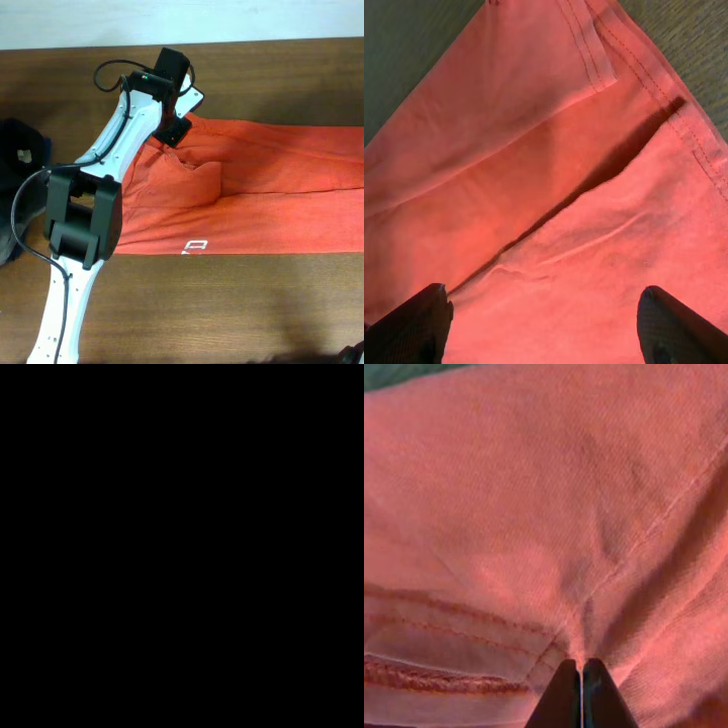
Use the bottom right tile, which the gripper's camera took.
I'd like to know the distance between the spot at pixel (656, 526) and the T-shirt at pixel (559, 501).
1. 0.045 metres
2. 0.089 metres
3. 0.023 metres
3
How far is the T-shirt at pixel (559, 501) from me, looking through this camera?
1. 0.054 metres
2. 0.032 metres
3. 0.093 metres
3
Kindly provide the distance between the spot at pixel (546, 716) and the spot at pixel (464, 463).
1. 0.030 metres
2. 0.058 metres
2
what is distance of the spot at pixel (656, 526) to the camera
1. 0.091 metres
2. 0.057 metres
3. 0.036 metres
1
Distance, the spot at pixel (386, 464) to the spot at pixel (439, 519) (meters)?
0.018 metres
